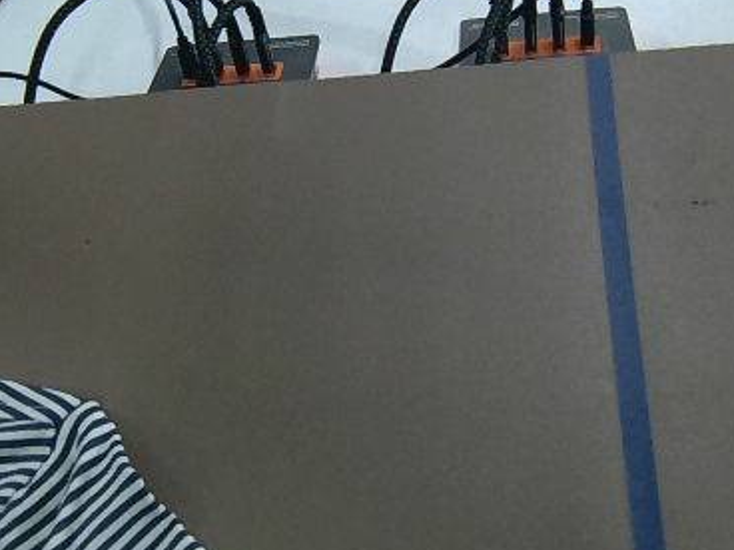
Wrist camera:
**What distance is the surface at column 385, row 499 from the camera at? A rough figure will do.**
about 32 centimeters

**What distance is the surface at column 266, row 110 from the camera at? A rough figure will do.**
about 41 centimeters

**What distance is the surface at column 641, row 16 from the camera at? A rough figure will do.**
about 54 centimeters

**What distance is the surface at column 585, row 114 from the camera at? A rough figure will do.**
about 39 centimeters

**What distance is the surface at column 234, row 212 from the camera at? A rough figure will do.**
about 39 centimeters

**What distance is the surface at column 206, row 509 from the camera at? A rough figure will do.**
about 33 centimeters

